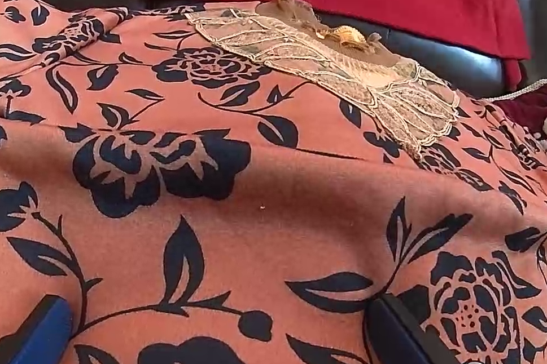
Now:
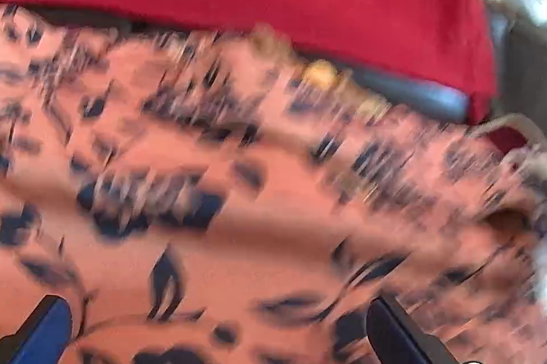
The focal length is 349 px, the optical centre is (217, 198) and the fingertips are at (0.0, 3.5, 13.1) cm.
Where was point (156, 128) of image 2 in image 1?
[171, 94]
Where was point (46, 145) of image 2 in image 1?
[45, 118]
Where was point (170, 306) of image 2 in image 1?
[185, 293]
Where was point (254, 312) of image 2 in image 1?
[286, 296]
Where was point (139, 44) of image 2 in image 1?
[152, 17]
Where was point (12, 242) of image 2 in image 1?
[5, 225]
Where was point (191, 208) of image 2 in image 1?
[207, 173]
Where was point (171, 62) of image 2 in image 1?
[187, 29]
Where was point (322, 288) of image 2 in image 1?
[368, 263]
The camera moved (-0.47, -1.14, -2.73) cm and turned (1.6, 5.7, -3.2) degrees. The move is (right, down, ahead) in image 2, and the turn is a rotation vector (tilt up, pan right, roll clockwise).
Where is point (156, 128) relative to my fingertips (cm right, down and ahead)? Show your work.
Match in image 1: (171, 94)
Lens distortion: small
With the camera's turn undone = (171, 94) rotated by (-1.6, -5.7, 3.2) degrees = (141, 99)
Parallax in y = 99 - 128 = -29 px
Pixels from centre = 99 - 198 = -99 px
Depth = (focal length × move down - pixels from centre × move ahead) / parallax = (349 × (-1.14) - (-99) × (-2.73)) / (-29) = (-397.86 - 270.27) / (-29) = -668.13 / (-29) = 23.0 cm
Right of the camera = (x - centre x) × depth / focal length = (156 - 217) × 23.0 / 349 = -4.0 cm
Down from the camera = (y - centre y) × depth / focal length = (128 - 198) × 23.0 / 349 = -4.6 cm
Offset = (right, down, depth) - fingertips = (-4.0, -4.6, 23.0) - (0.0, 3.5, 13.1) = (-4.0, -8.1, 9.9) cm
Would the fingertips close on that exact spot? no
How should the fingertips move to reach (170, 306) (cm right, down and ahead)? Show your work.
Match in image 1: (185, 293)
Lens distortion: small
With the camera's turn undone = (185, 293) rotated by (-1.6, -5.7, 3.2) degrees = (143, 302)
Parallax in x = 143 - 170 = -27 px
Pixels from centre = 143 - 217 = -74 px
Depth = (focal length × move right - pixels from centre × move ahead) / parallax = (349 × (-0.47) - (-74) × (-2.73)) / (-27) = (-164.03 - 202.02) / (-27) = -366.05 / (-27) = 13.6 cm
Right of the camera ≈ -1.9 cm
Down from the camera ≈ 4.4 cm
Offset = (right, down, depth) - fingertips = (-1.9, 4.4, 13.6) - (0.0, 3.5, 13.1) = (-1.9, 0.9, 0.5) cm
Would the fingertips close on that exact spot? maybe
